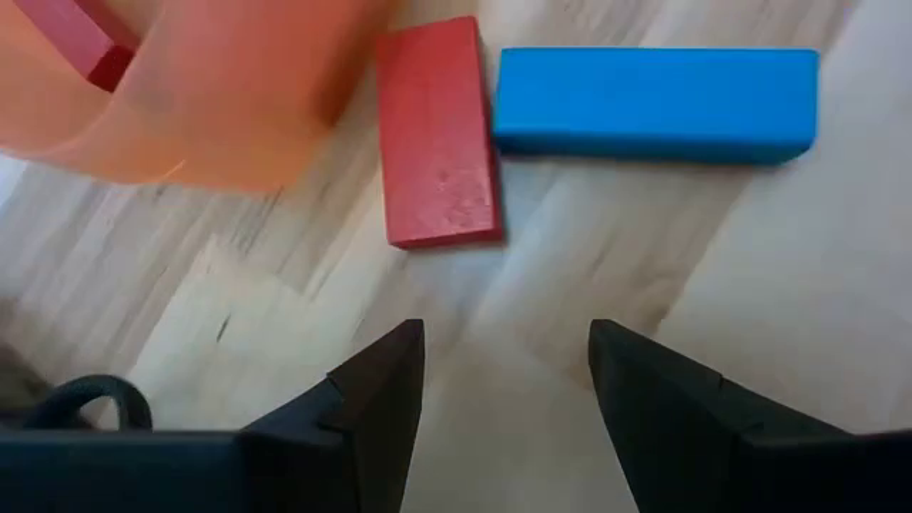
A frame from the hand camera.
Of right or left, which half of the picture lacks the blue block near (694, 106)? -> left
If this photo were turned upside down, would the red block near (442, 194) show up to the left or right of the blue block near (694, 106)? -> right
